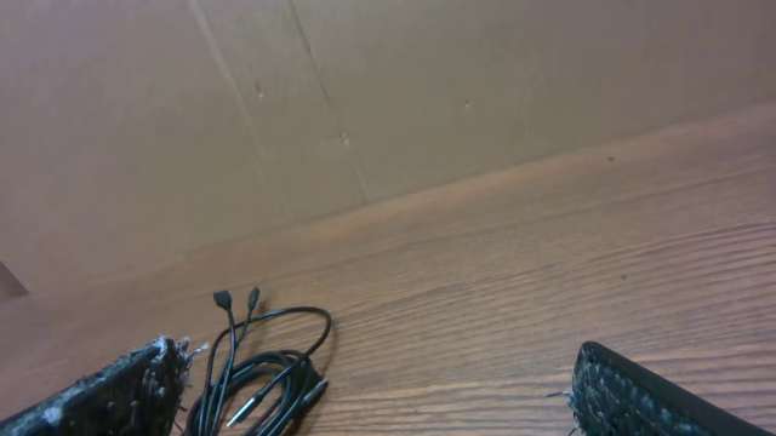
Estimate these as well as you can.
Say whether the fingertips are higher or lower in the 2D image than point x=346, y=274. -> Lower.
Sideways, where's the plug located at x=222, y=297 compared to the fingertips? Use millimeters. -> 186 mm left.
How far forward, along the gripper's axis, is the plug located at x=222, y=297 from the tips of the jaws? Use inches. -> 11.6 in.
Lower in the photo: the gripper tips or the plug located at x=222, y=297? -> The gripper tips.
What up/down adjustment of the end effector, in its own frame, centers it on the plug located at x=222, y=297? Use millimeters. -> 197 mm down.
